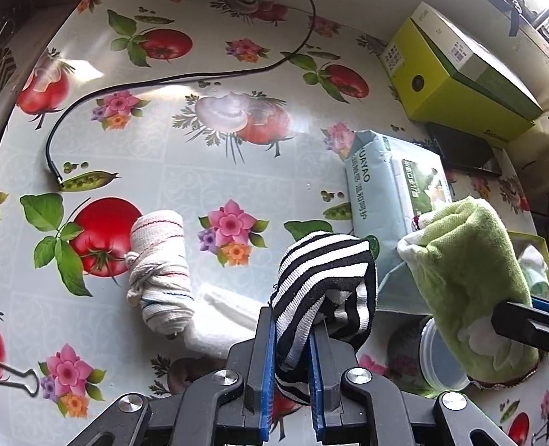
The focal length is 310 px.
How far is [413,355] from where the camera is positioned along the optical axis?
0.225m

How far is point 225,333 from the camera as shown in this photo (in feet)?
0.677

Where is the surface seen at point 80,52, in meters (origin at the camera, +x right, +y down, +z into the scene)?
(-0.221, -0.195, 0.259)

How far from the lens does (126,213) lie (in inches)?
9.37

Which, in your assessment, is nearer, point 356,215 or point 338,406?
point 338,406

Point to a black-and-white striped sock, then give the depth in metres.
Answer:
(330, 282), 0.107 metres

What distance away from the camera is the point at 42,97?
230 millimetres

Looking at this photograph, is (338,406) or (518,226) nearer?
(338,406)

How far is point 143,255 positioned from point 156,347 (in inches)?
2.87

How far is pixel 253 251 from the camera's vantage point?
25.8 cm

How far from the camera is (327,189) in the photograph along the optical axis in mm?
304

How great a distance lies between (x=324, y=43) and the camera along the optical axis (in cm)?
41.9

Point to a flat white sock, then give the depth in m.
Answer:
(224, 318), 0.215 m

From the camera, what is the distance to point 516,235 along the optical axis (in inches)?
13.51

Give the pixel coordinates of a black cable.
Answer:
(211, 74)

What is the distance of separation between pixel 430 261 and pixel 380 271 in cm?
11.2

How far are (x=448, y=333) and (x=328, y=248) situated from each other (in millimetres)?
98

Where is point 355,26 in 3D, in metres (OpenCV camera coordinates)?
(0.137, -0.344, 0.446)

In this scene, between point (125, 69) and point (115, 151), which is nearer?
point (115, 151)

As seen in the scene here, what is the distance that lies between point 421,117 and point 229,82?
27.5 centimetres
